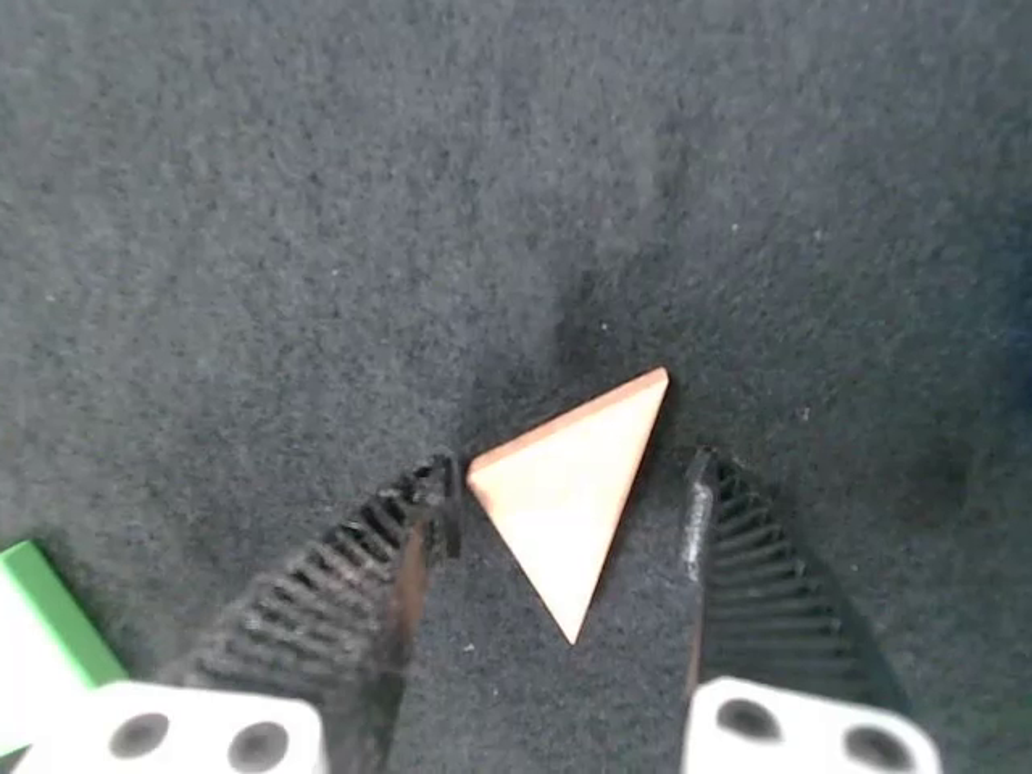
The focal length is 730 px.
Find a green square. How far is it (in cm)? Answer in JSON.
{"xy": [41, 647], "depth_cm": 13.9}
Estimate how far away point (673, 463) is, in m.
0.124
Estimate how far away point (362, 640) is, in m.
0.087
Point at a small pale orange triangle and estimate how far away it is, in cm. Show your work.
Pixel: (568, 492)
Endpoints: (481, 456), (623, 508)
Size in the image = √((623 - 481)² + (508 - 456)²) = 151 px
Physical size ≈ 2.5 cm
Depth = focal length × physical size / size in the image = 730 × 2.5 / 151 = 12.1 cm
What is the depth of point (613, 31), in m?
0.103
